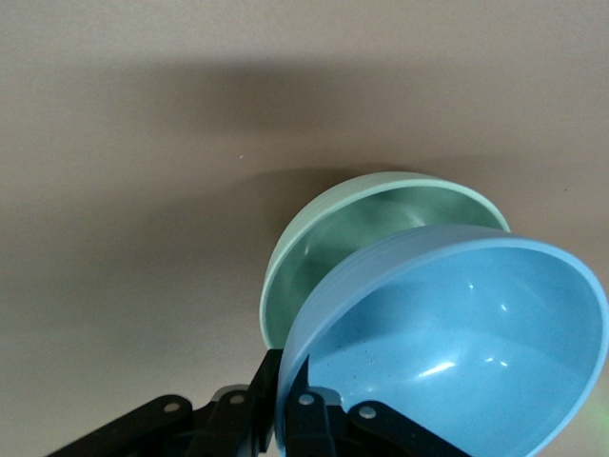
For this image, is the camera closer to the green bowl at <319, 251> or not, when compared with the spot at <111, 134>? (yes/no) No.
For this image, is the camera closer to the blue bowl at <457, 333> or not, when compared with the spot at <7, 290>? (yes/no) Yes.
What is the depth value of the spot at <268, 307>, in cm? 20.2 centimeters.
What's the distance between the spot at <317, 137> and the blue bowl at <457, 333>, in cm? 12.4 centimeters.
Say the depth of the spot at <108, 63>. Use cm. 16.6 centimeters.
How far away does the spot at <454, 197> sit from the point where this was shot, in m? 0.202 meters.
